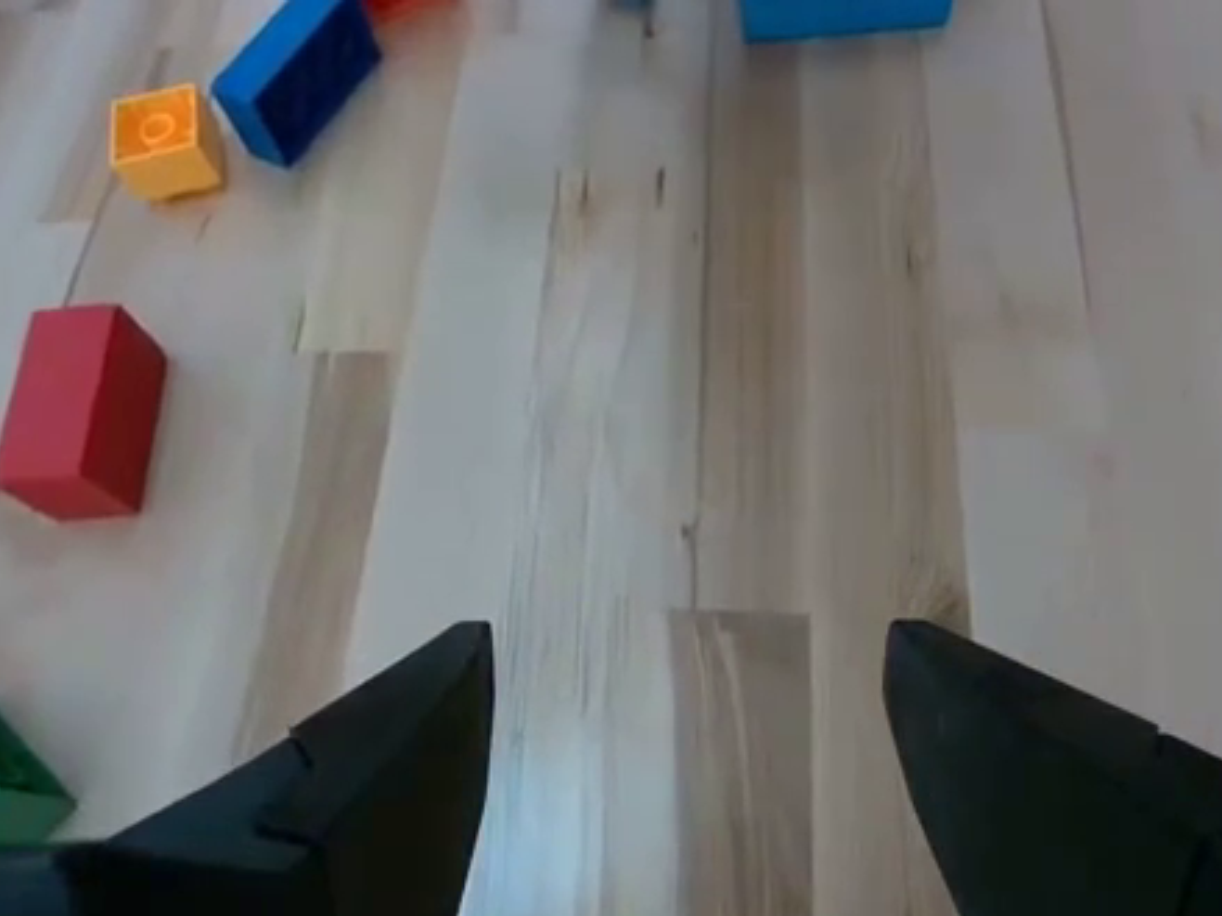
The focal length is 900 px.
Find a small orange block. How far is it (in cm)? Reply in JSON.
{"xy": [162, 137], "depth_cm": 32.3}
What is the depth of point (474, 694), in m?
0.094
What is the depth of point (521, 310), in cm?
30.1
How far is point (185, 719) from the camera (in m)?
0.257
